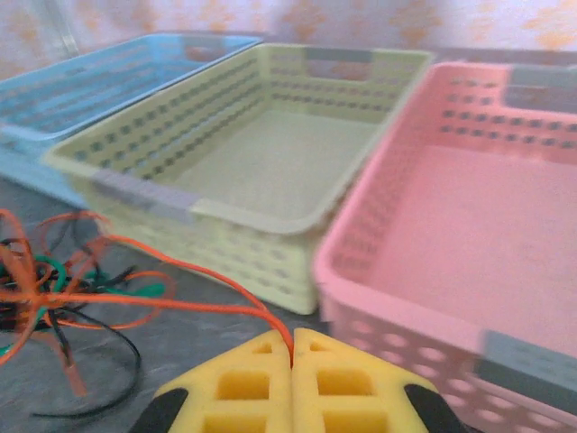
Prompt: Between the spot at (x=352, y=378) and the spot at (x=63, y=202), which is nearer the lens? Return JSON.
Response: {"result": "spot at (x=352, y=378)"}

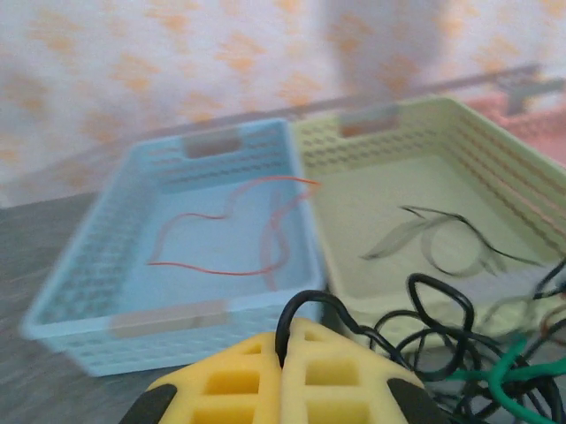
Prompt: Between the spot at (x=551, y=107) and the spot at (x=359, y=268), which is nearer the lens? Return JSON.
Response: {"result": "spot at (x=359, y=268)"}

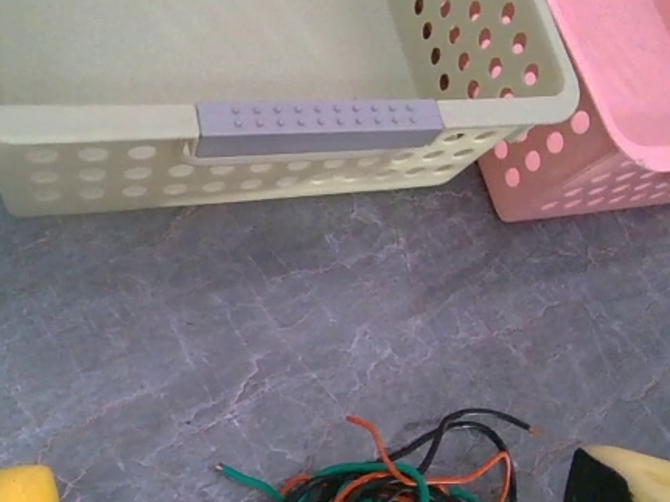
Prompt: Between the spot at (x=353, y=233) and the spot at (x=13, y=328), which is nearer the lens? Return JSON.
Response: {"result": "spot at (x=13, y=328)"}

